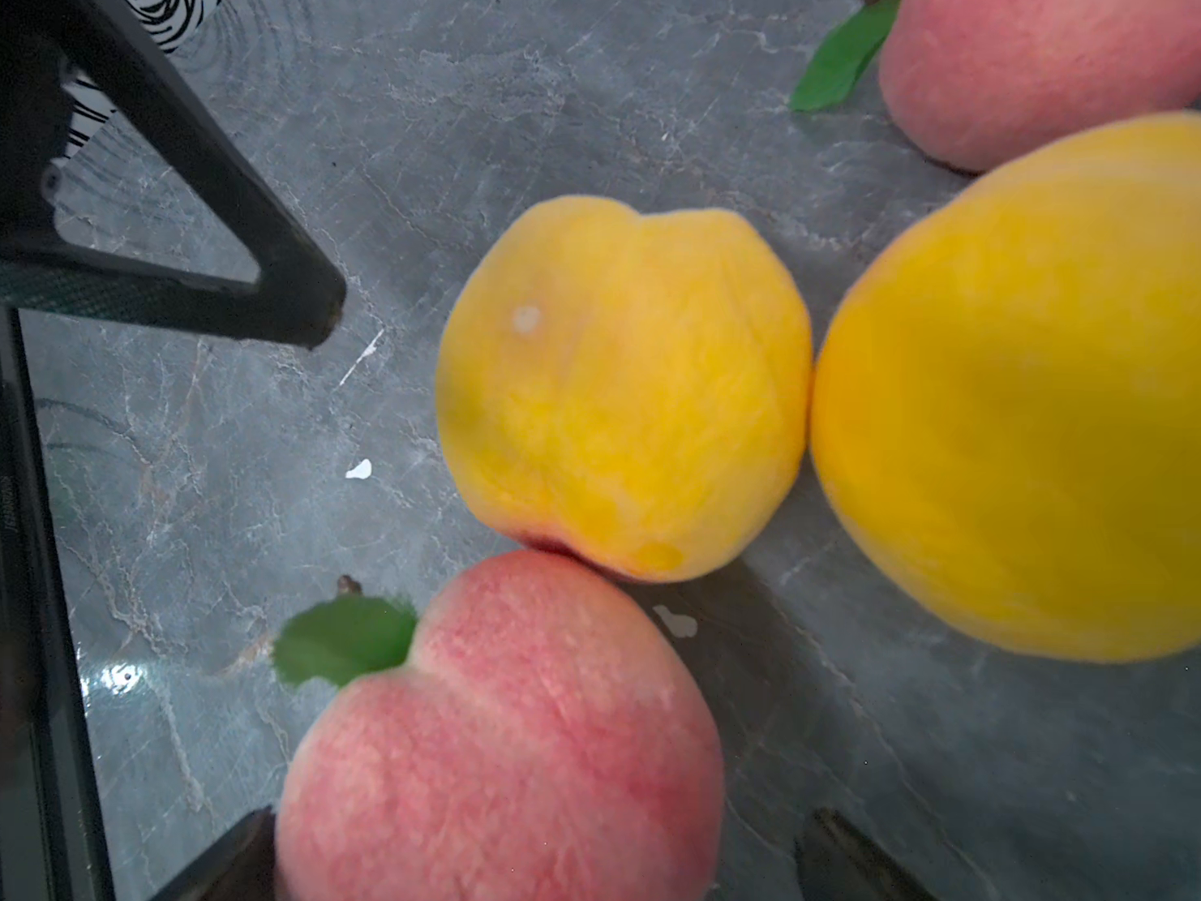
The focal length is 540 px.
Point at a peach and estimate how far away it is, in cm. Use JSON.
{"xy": [503, 802], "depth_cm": 7.2}
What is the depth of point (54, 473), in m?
0.26
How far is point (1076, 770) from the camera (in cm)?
10.4
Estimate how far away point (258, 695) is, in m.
0.18
